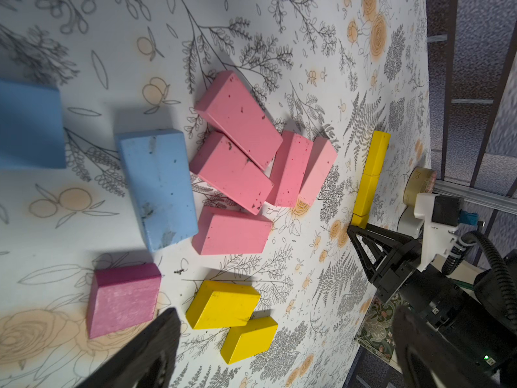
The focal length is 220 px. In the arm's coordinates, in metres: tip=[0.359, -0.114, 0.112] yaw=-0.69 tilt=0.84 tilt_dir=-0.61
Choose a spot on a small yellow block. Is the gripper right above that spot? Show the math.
Small yellow block: at (380, 140)
Spot straight below the gripper: (186, 233)
Offset right in the image ≈ 0.272 m
Offset up in the image ≈ 0.024 m
Image right, in the arm's axes = (cos(yaw), sin(yaw)) = (cos(-0.69), sin(-0.69)) = (0.771, -0.637)
Image up, in the arm's axes = (-sin(yaw), cos(yaw)) = (0.637, 0.771)
Move = offset right × image right + offset up × image up = 0.272 × (0.771, -0.637) + 0.024 × (0.637, 0.771) = (0.225, -0.155) m
Target = tip + move = (0.359, -0.114) + (0.225, -0.155) = (0.584, -0.269) m
Length of the move = √(0.225² + (-0.155)²) = 0.273 m
Lined up (within 0.02 m)? 0.273 ≥ 0.02, so no
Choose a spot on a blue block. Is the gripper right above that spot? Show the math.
Blue block: at (26, 115)
Spot straight below the gripper: (186, 233)
Offset right in the image ≈ -0.050 m
Offset up in the image ≈ 0.078 m
Image right, in the arm's axes = (cos(yaw), sin(yaw)) = (cos(-0.69), sin(-0.69)) = (0.771, -0.637)
Image up, in the arm's axes = (-sin(yaw), cos(yaw)) = (0.637, 0.771)
Move = offset right × image right + offset up × image up = -0.050 × (0.771, -0.637) + 0.078 × (0.637, 0.771) = (0.011, 0.092) m
Target = tip + move = (0.359, -0.114) + (0.011, 0.092) = (0.370, -0.022) m
Length of the move = √(0.011² + 0.092²) = 0.093 m
Lined up (within 0.02 m)? 0.093 ≥ 0.02, so no
